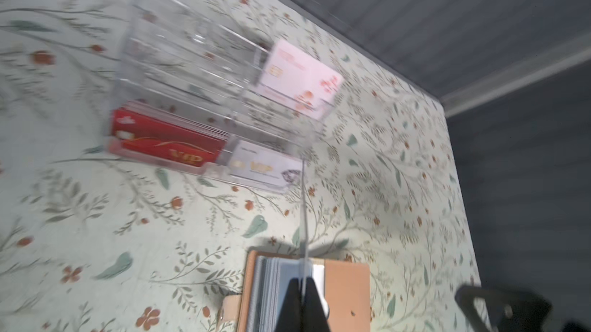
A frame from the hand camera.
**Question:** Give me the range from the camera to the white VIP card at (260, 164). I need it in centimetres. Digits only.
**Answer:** 27.2

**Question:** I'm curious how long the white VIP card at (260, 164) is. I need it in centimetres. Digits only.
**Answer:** 8.4

